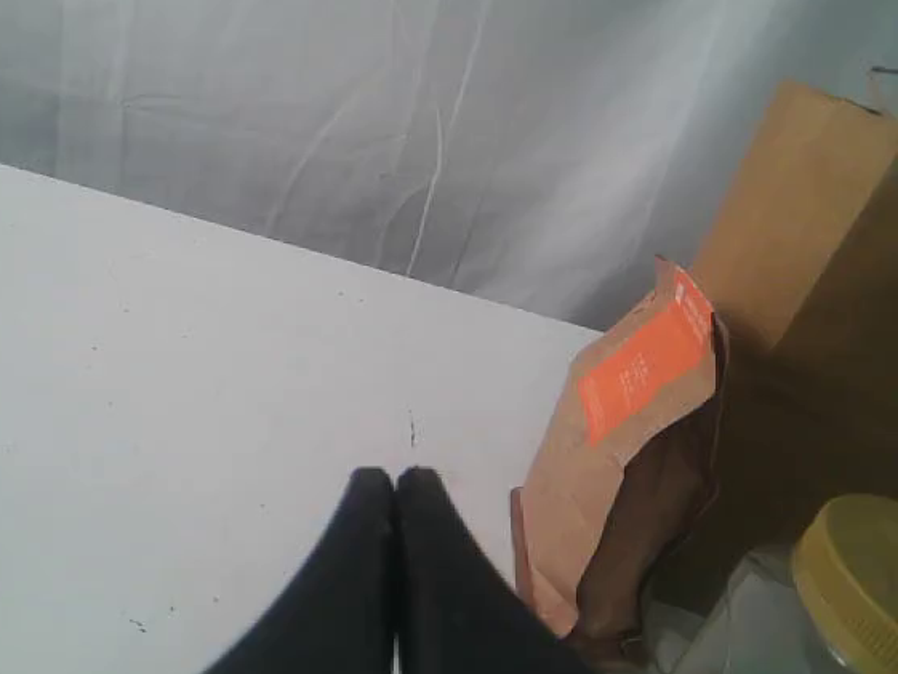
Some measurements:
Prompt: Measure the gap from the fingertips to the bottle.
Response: Close to 0.184 m.

